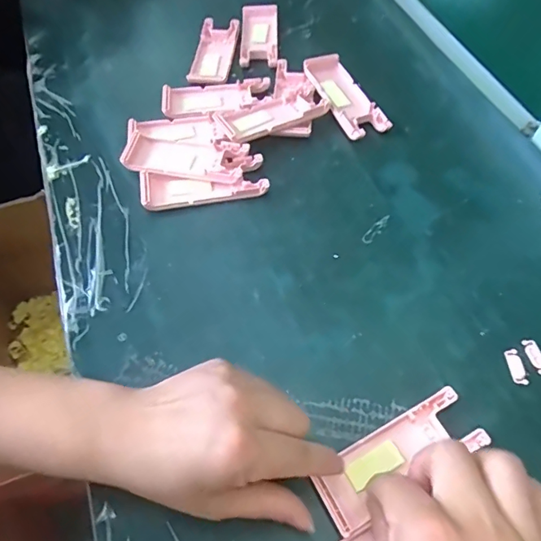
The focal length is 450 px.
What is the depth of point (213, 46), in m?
0.475
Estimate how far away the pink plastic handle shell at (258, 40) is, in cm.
49.6
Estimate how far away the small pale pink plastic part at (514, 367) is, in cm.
30.2
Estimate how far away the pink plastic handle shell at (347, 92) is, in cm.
43.0
